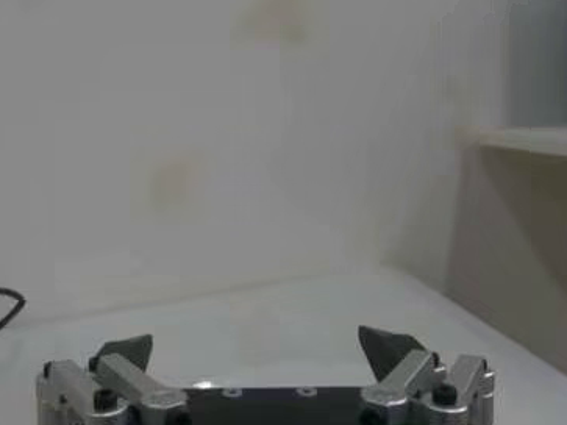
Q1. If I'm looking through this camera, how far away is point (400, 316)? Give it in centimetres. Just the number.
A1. 54.4

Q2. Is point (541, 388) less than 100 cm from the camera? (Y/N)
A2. Y

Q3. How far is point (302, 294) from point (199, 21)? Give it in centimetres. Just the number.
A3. 33.7

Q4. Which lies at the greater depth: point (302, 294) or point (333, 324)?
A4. point (302, 294)

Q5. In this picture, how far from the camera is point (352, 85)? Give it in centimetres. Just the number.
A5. 64.2

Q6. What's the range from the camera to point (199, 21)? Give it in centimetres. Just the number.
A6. 57.6

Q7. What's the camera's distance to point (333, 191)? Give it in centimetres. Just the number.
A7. 66.1

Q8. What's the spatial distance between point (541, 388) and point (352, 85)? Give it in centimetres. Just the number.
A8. 39.1

